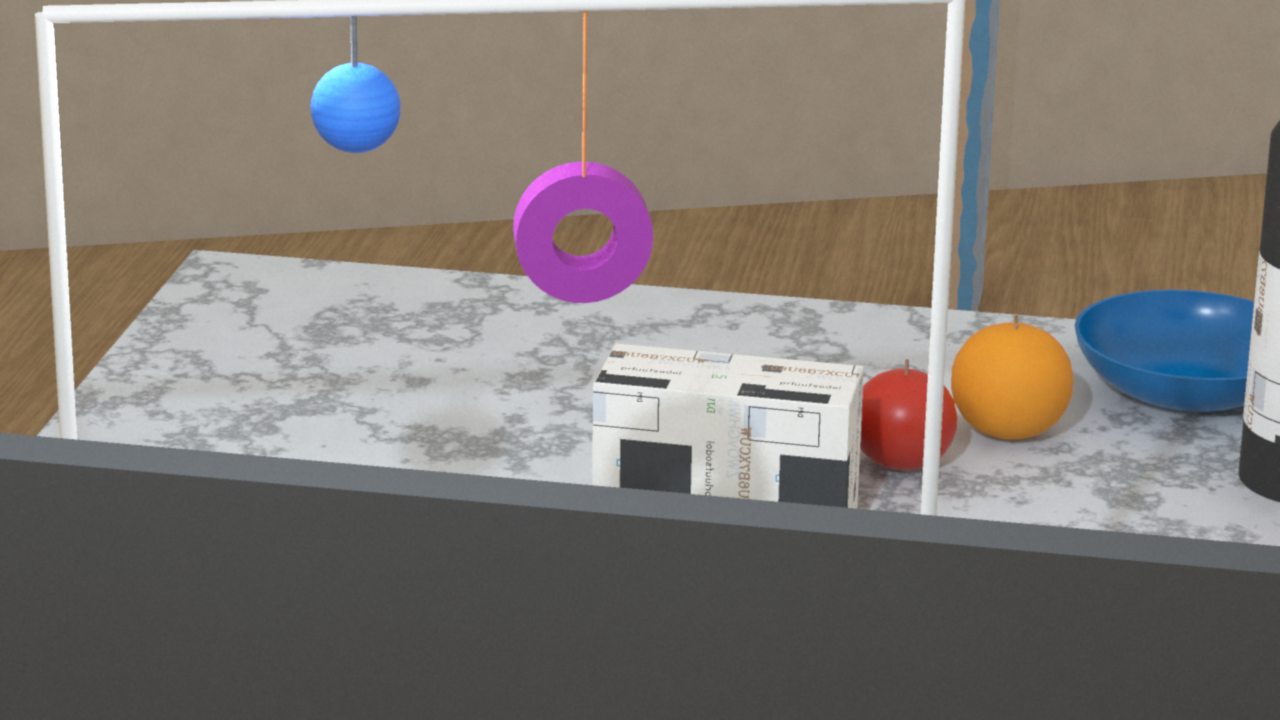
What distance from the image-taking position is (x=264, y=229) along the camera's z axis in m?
5.005

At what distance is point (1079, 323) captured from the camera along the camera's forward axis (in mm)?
2239

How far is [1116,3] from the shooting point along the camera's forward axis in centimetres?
516.0

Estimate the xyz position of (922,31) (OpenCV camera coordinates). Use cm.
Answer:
(44.4, -51.6, 510.9)

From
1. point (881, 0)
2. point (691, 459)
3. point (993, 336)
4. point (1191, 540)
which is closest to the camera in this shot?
point (1191, 540)

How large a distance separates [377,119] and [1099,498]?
71.6 cm

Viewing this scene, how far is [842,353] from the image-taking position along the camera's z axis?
2293 mm

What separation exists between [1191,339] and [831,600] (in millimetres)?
1281

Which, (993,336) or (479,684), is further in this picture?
(993,336)

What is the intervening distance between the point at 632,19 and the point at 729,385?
306.5cm

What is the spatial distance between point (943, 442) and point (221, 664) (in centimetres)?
104.4

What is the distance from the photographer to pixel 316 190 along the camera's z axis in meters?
4.998

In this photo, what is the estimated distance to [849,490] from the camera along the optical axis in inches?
78.70

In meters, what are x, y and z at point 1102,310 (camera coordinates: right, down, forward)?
(0.324, -0.035, 2.276)

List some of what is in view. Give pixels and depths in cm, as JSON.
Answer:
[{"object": "bowl", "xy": [1171, 347], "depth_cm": 228.7}, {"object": "box", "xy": [728, 425], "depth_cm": 197.6}]

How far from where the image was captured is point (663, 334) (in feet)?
7.612

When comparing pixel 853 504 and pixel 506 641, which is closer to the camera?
pixel 506 641

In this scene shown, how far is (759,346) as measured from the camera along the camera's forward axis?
7.554 ft
